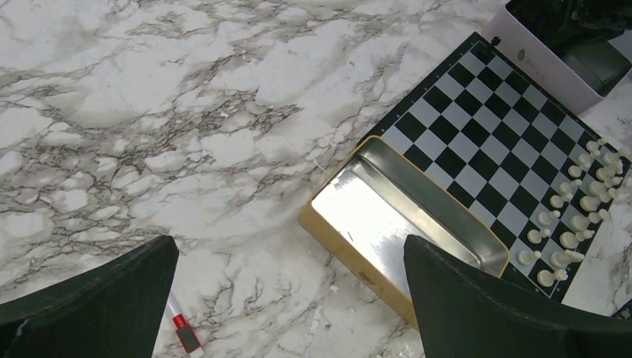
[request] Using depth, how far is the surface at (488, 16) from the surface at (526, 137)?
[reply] Close to 23.2 cm.
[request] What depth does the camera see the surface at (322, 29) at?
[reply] Estimated at 51.9 cm.
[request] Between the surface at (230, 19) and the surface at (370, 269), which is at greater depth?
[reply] It would be the surface at (230, 19).
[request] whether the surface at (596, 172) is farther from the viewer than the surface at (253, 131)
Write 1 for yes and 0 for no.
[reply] 1
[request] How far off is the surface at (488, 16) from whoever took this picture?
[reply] Roughly 61.9 cm.
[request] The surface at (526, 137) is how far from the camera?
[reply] I'd say 50.6 cm.
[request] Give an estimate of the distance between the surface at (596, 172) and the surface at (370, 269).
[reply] My estimate is 36.3 cm.
